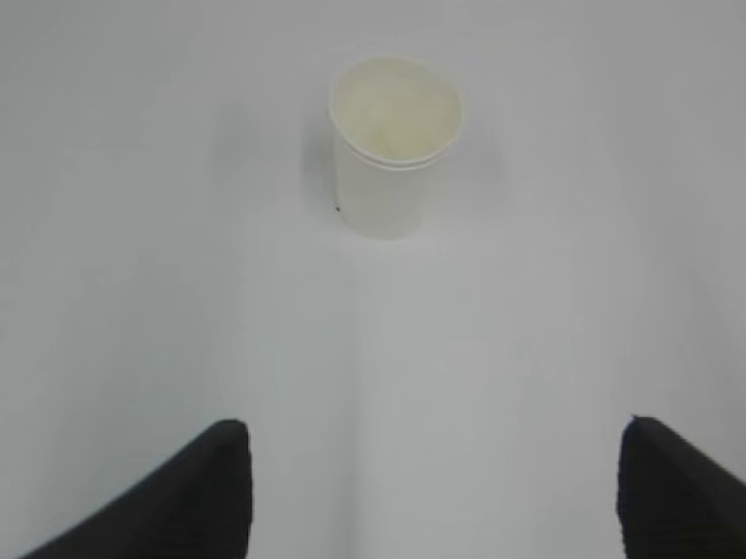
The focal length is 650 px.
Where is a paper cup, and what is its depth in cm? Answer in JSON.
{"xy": [396, 113], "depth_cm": 36.8}
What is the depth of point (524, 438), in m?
0.350
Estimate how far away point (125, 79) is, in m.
0.417
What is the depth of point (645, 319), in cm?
40.0
